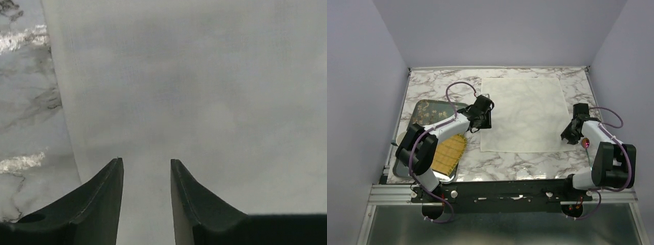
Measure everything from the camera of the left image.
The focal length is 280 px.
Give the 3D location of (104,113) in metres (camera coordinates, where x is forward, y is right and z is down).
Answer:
(0.188, -0.039, -0.006)

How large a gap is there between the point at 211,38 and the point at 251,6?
0.118ft

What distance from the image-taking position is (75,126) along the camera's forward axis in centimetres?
18.5

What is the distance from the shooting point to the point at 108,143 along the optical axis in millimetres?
193

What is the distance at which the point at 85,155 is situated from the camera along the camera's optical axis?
191 millimetres

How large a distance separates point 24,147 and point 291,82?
20.0 centimetres

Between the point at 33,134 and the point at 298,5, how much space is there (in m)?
0.205

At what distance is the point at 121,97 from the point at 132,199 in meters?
0.077

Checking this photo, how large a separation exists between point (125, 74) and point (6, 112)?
0.078 meters

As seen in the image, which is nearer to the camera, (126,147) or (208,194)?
(208,194)

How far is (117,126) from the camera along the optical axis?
0.630 ft

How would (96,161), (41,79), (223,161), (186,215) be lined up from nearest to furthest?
(186,215) < (41,79) < (96,161) < (223,161)

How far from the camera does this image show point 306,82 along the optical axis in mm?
223

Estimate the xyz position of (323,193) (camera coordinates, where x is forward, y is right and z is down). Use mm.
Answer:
(259, 148, 66)

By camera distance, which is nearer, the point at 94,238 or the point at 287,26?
the point at 94,238

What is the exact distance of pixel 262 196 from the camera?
240mm

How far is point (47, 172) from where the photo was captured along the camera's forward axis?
0.614ft

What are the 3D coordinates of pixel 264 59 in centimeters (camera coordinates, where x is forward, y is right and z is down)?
(20.8, 7.4, -4.6)

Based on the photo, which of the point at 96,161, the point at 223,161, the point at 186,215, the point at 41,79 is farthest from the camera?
the point at 223,161

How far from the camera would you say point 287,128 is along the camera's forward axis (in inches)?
9.04

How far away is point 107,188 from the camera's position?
0.106 m
